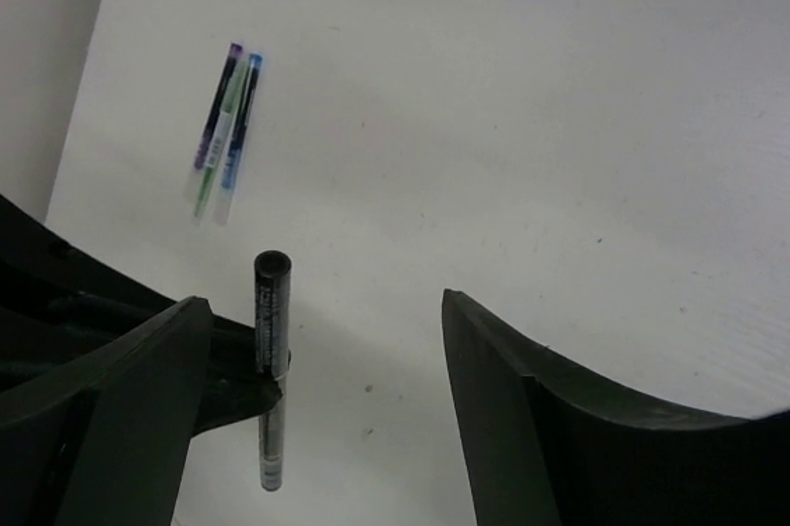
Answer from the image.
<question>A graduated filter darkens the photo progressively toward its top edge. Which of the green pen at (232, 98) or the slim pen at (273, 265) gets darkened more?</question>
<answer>the green pen</answer>
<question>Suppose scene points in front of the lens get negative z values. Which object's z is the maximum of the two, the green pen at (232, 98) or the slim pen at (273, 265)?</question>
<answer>the slim pen</answer>
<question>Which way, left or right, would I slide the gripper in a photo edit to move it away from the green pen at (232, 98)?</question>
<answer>right</answer>
